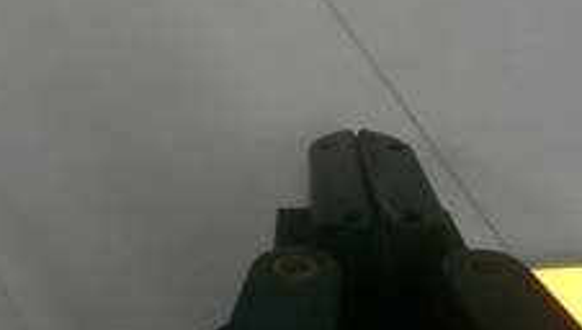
- In terms of distance from the camera, by what margin does pixel (65,158) exceed pixel (431,223) in inches?
= 1.9
- Find the depth of pixel (227,127). I need it in inches.
= 4.7
- Estimate the camera's range to pixel (256,189). I need it in inches.
= 4.6
